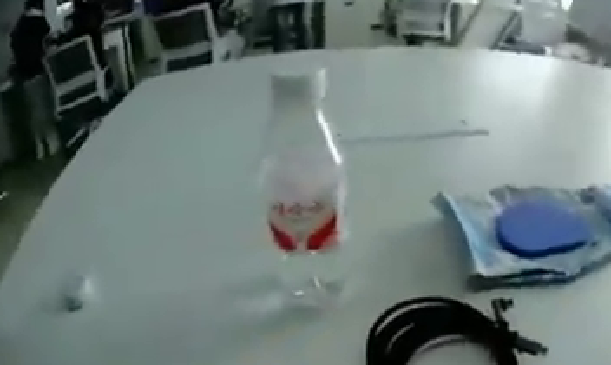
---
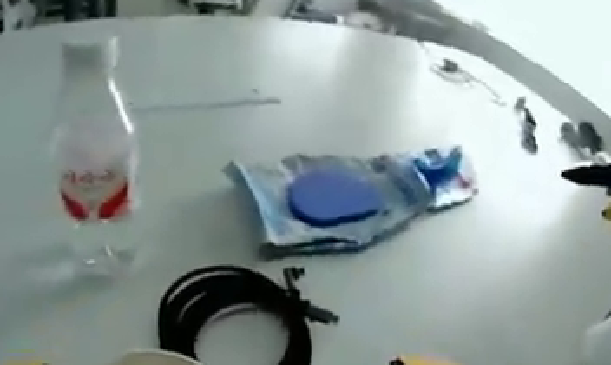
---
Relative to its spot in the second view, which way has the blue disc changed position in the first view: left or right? Right
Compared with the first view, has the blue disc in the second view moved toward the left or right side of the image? Left
